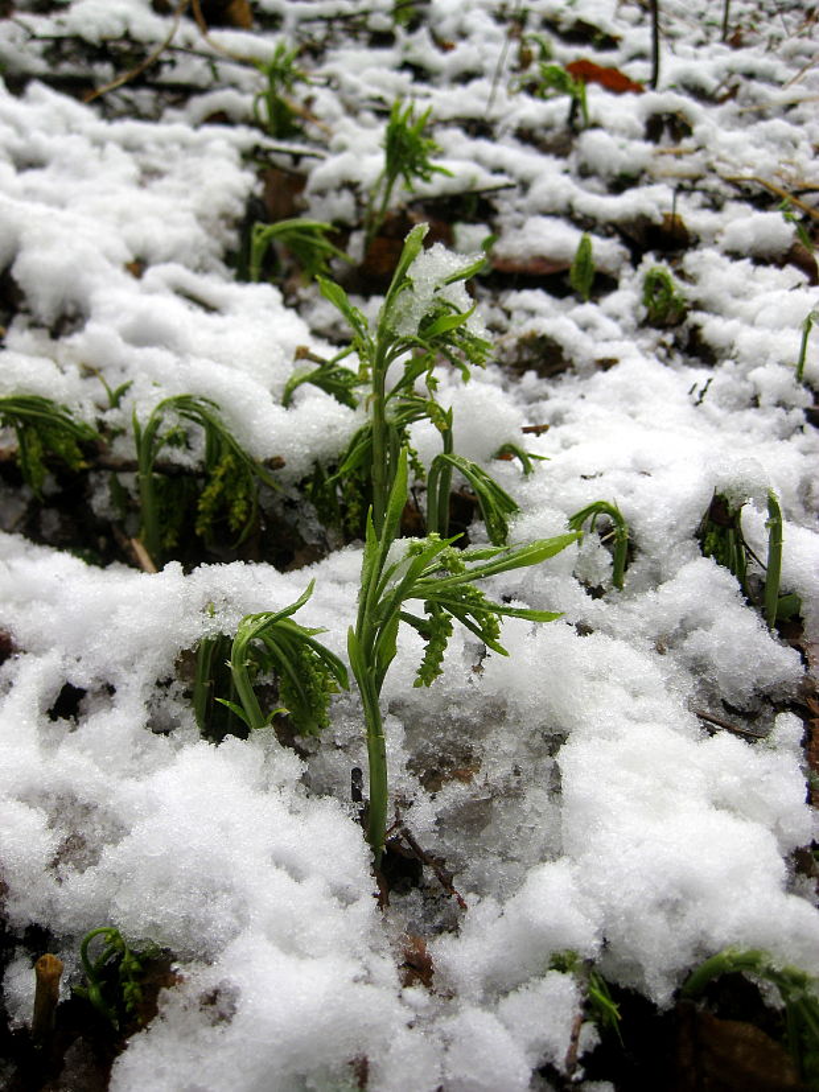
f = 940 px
Before I do anything, I need to know how wide the thin branch at (727, 725) is.
Looks like 0.003 metres.
If I'm looking through this camera, how far away is the fallen leaf at (604, 77)?
Approximately 0.796 metres.
The green stem at (375, 770): how long?
I'd guess 0.063 metres.
How much jaw opening does the green stem at (375, 770) require?
Around 0.005 metres across.
how wide the twig at (45, 998) is?
Roughly 0.008 metres.
